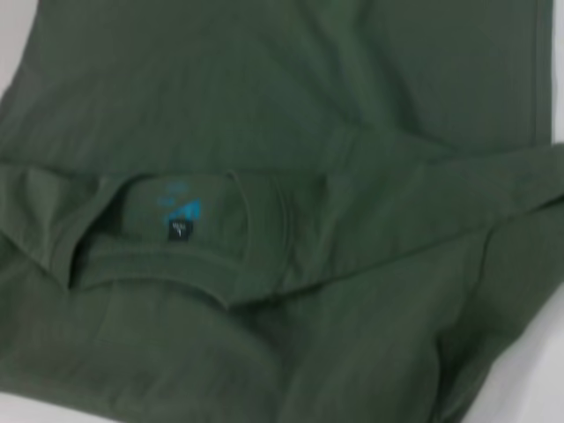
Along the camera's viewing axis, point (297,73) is 0.38 m out.
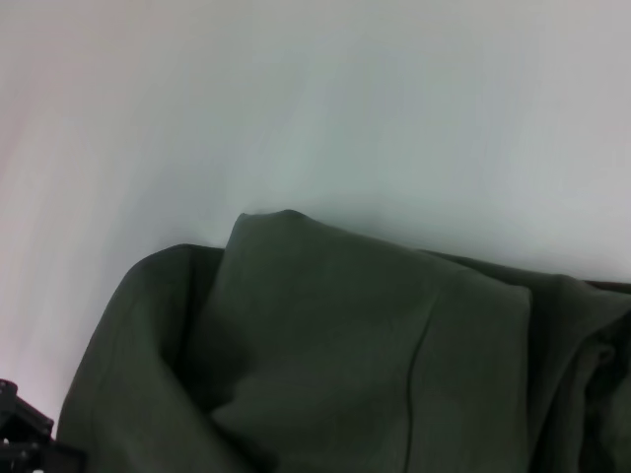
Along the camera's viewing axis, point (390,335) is 0.24 m out.
